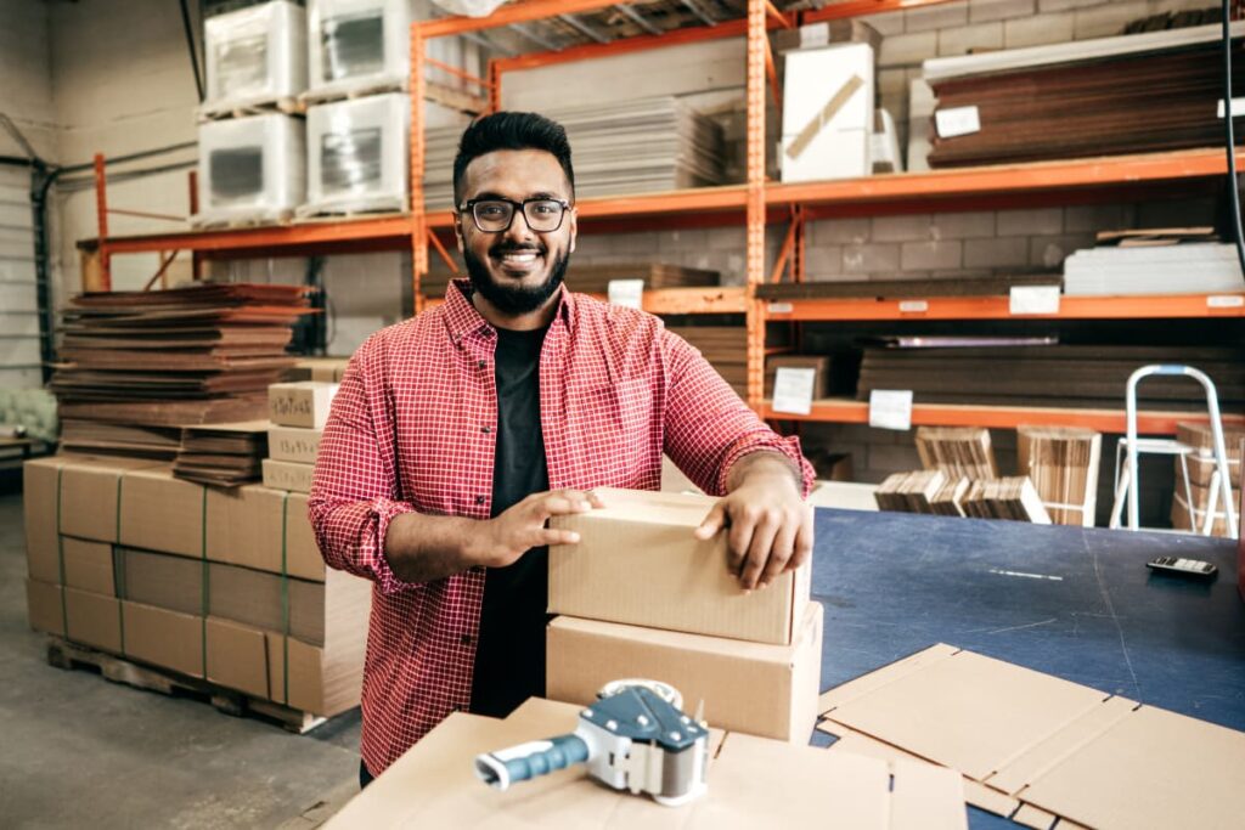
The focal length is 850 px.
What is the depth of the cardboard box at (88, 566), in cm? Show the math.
Opposite edges: (88, 541), (88, 592)
Physical span ≈ 21.0 cm
Span in the image = 592 - 541 = 51 px
Distance = focal length · physical span / span in the image = 850 · 21.0 / 51 = 350.0 cm
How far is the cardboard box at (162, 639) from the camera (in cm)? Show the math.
Opposite edges: (122, 630), (204, 649)
Physical span ≈ 32.4 cm
Span in the image = √((204 - 122)² + (649 - 630)²) = 84 px
Distance = focal length · physical span / span in the image = 850 · 32.4 / 84 = 327.9 cm
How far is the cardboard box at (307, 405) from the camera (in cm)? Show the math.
Opposite edges: (268, 390), (337, 390)
Physical span ≈ 24.8 cm
Span in the image = 337 - 268 = 69 px
Distance = focal length · physical span / span in the image = 850 · 24.8 / 69 = 305.5 cm
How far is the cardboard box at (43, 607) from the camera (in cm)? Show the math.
Opposite edges: (44, 581), (48, 635)
Physical span ≈ 23.2 cm
Span in the image = √((48 - 44)² + (635 - 581)²) = 54 px
Distance = focal length · physical span / span in the image = 850 · 23.2 / 54 = 365.2 cm
